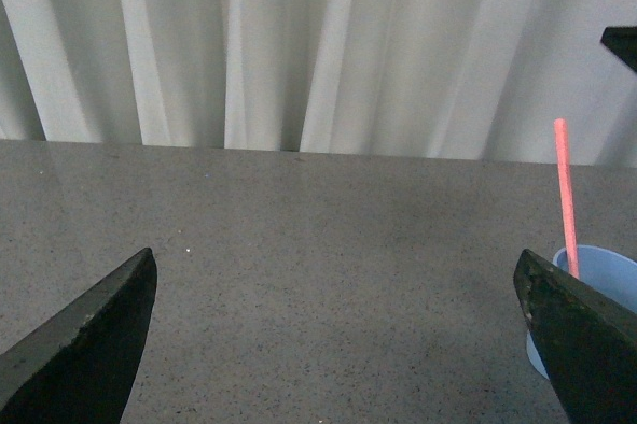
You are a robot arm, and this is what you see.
**Question:** In the wrist view, how should the gripper be shifted to sit in line with the blue cup in centimeters? Number only. Positive means right and up.
**Answer:** [24.9, -17.3]

**Question:** Depth reading at the blue cup in centimeters? Number only.
**Answer:** 34.8

